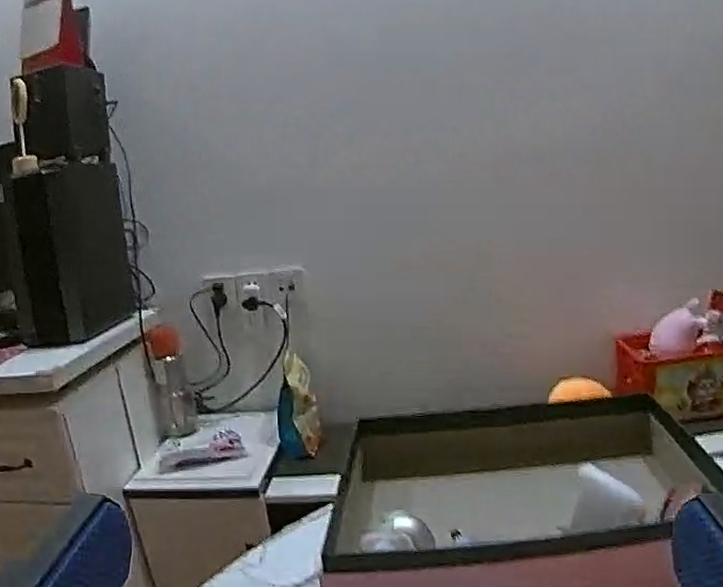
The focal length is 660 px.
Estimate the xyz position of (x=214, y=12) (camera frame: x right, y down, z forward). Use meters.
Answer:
(-0.352, -0.662, 1.420)

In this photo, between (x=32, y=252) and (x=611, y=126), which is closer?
(x=32, y=252)

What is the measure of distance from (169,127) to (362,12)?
521 mm

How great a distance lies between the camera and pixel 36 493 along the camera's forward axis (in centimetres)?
107.1

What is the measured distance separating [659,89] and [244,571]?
54.76 inches

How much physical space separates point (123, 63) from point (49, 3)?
0.275 meters

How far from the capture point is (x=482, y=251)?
4.813 ft

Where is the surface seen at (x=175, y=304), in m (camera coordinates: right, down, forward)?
(-0.450, 0.026, 1.544)

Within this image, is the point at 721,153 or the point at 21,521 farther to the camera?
the point at 721,153

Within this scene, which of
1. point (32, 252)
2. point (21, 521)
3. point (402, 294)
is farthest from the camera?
point (402, 294)

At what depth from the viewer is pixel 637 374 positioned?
4.302 ft

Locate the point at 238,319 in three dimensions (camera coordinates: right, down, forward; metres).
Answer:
(-0.289, 0.060, 1.520)

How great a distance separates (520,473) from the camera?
21.69 inches

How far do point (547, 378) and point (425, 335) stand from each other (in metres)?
0.309

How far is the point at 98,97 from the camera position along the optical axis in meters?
1.343

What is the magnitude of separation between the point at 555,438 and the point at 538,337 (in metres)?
0.958

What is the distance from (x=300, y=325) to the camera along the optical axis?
5.018 ft

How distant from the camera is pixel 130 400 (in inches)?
51.94

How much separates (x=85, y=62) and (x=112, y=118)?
190 mm

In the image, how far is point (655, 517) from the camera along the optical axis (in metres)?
0.442

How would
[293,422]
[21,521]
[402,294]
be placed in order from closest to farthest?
[21,521] < [293,422] < [402,294]

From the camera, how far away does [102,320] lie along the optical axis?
1328 mm
